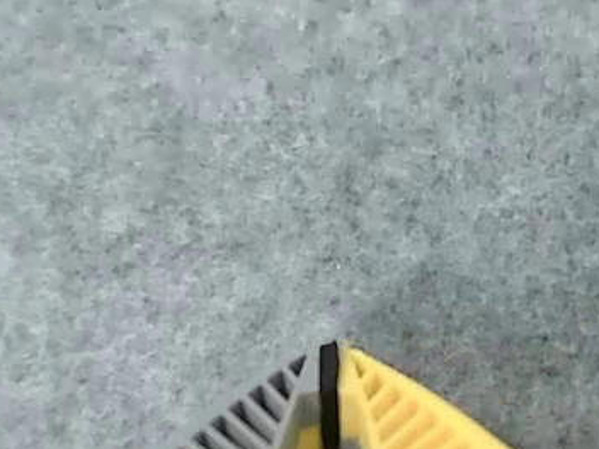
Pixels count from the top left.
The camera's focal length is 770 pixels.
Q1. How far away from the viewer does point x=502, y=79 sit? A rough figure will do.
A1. 13 centimeters.

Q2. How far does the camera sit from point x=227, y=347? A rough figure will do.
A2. 14 centimeters.

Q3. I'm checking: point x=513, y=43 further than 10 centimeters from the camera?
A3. Yes.

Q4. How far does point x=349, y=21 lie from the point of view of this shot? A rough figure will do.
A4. 14 centimeters.

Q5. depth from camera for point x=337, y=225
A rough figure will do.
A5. 14 centimeters.

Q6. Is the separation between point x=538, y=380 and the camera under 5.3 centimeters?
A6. No.

